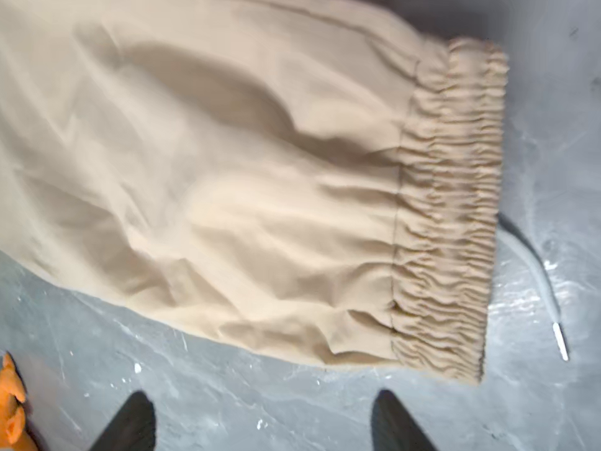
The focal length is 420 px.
### Suppose the image is mirrored across its horizontal midline. Is the white drawstring then left or right of centre?
Right

### Would moving the gripper right in the camera's view bring it closer to the white drawstring?
Yes

